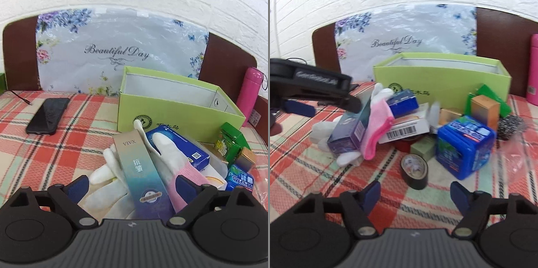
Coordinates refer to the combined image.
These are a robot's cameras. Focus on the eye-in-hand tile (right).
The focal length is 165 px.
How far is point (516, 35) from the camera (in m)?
0.305
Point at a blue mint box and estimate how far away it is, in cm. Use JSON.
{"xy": [465, 146], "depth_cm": 16.7}
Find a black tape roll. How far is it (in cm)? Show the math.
Pixel: (414, 172)
Opposite edges: (413, 153), (415, 189)
Apparent size = sqrt((415 - 413)^2 + (189 - 153)^2) = 36 px
Physical size: about 4.3 cm
Depth = focal length * physical size / apparent size = 165 * 4.3 / 36 = 19.7 cm
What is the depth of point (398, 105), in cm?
21.3
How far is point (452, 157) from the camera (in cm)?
18.8
